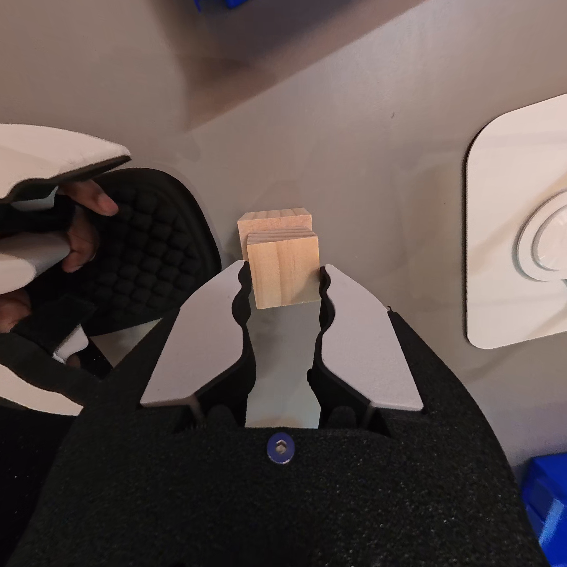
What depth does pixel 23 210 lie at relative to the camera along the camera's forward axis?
115 mm

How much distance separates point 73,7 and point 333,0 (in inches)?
6.67

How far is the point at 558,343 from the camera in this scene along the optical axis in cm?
26.8

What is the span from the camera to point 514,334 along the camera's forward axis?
10.14 inches

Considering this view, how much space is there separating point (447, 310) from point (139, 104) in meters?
0.329

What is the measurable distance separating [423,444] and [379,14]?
0.243m

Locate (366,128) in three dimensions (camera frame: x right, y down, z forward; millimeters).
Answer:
(64, -120, 185)

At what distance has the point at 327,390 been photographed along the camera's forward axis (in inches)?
2.79

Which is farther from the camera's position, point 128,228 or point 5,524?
point 5,524

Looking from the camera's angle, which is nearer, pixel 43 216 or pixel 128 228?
pixel 43 216

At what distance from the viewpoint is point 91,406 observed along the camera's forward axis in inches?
2.37

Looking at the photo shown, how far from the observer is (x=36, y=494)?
0.844ft

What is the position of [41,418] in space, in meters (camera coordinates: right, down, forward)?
(-0.272, 0.152, 0.267)

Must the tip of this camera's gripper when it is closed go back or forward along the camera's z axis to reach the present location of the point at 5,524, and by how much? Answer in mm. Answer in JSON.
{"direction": "forward", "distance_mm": 88}

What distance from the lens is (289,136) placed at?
185 mm

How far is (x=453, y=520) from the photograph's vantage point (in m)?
0.040

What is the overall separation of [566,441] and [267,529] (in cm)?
52.7

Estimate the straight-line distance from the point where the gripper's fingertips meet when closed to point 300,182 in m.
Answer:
0.094

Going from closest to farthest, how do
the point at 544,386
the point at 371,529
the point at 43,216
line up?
the point at 371,529, the point at 43,216, the point at 544,386

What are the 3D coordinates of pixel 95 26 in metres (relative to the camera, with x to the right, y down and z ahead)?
(-0.125, -0.171, 0.158)

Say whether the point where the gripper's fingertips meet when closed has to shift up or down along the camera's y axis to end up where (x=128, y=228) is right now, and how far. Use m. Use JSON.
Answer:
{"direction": "up", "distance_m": 0.035}

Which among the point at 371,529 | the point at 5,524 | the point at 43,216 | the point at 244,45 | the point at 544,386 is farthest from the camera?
the point at 544,386

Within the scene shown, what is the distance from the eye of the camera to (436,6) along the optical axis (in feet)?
0.520

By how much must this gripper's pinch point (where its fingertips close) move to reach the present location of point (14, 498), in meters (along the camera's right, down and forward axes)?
(-0.273, 0.228, 0.098)

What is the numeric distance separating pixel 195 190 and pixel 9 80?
0.140 meters

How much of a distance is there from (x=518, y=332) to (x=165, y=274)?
365mm
